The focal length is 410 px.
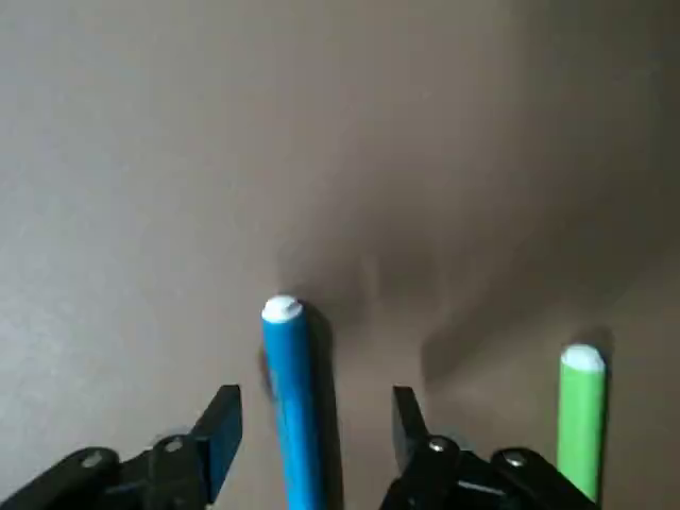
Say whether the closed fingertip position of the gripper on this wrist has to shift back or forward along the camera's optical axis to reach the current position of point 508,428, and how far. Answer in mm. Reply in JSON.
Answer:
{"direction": "forward", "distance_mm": 20}

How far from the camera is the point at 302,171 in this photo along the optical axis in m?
0.15

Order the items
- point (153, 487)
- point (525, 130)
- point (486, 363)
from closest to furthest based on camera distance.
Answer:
point (153, 487) < point (525, 130) < point (486, 363)

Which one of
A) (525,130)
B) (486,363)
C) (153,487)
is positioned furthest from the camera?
(486,363)

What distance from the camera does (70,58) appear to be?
13.4 centimetres

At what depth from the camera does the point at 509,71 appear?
14.2cm

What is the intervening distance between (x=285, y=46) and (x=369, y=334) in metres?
0.11

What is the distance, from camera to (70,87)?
0.14 m

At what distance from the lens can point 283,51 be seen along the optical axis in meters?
0.14

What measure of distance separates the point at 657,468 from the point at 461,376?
0.10 meters

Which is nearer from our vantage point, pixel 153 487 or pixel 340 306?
pixel 153 487

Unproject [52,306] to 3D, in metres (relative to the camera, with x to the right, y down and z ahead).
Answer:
(-0.108, 0.019, 0.153)

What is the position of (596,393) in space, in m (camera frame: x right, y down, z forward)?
(0.101, 0.054, 0.162)

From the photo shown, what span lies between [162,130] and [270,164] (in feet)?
0.13

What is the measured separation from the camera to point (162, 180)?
0.474 ft

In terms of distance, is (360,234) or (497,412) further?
(497,412)

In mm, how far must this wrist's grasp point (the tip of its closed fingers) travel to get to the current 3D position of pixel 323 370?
13

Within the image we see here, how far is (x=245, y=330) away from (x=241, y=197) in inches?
2.02

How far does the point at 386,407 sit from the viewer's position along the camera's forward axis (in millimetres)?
170

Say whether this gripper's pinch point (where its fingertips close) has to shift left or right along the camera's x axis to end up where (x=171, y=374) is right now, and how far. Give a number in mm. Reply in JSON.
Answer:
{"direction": "left", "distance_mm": 58}

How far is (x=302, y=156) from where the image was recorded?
0.476 ft

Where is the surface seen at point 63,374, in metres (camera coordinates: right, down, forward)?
(-0.109, 0.046, 0.159)

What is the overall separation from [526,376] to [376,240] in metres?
0.09

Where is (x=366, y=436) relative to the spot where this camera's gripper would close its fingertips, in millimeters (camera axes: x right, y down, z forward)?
(19, 21, 17)

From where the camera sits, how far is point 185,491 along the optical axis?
3.17 inches

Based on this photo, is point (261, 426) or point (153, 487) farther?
point (261, 426)
